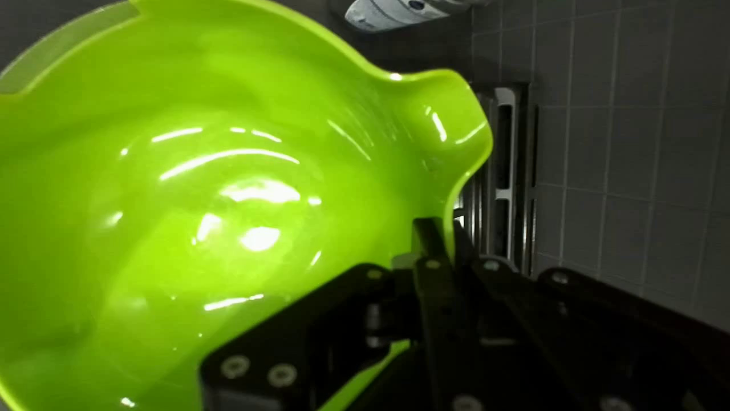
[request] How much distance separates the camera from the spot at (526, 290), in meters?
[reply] Roughly 0.109 meters.
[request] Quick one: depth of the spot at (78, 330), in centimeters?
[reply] Roughly 19.3 centimeters.
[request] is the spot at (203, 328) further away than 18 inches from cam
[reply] No.
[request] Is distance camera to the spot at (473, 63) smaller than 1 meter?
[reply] Yes.
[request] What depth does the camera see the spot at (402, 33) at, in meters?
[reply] 0.511 meters, roughly.
